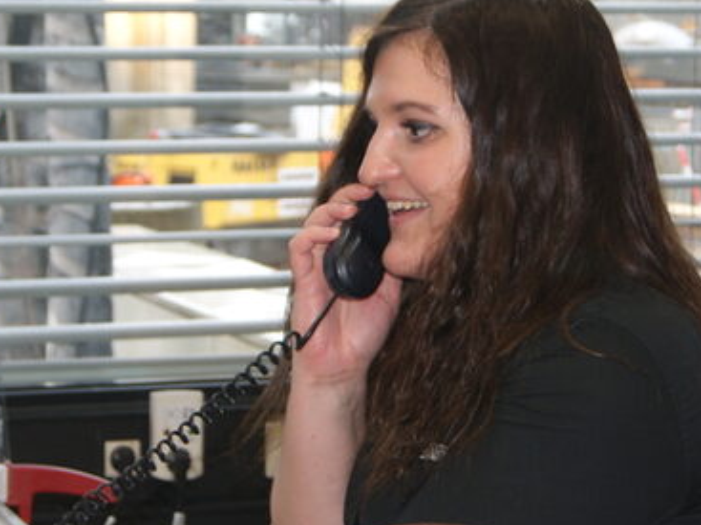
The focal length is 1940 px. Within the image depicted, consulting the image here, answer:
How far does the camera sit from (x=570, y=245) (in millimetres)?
1754

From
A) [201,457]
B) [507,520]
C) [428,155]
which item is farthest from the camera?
[201,457]

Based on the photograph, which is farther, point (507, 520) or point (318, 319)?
point (318, 319)

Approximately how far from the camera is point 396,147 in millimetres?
1820

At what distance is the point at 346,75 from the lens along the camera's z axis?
10.3ft

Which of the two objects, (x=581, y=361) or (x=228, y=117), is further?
(x=228, y=117)

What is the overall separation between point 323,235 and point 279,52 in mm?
1256

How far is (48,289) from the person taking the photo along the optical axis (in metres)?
3.03

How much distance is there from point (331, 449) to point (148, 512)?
1.11 meters

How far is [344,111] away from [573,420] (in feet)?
5.23

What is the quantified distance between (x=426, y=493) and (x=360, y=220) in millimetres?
387

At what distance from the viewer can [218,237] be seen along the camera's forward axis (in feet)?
10.2

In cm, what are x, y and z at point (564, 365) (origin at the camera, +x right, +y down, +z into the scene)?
(18, 9, 161)

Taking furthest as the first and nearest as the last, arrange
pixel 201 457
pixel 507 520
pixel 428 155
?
pixel 201 457 > pixel 428 155 > pixel 507 520

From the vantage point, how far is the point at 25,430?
293 centimetres

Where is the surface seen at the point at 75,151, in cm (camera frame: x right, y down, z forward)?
(-43, -17, 303)

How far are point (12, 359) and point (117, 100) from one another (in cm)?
44

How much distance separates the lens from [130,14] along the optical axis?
10.1 feet

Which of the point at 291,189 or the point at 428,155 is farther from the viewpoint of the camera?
the point at 291,189

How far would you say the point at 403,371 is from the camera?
184 cm

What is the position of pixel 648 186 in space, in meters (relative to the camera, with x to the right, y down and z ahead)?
(0.28, -0.07, 1.84)

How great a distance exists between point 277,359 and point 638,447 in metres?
0.65

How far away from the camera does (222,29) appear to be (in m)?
3.11
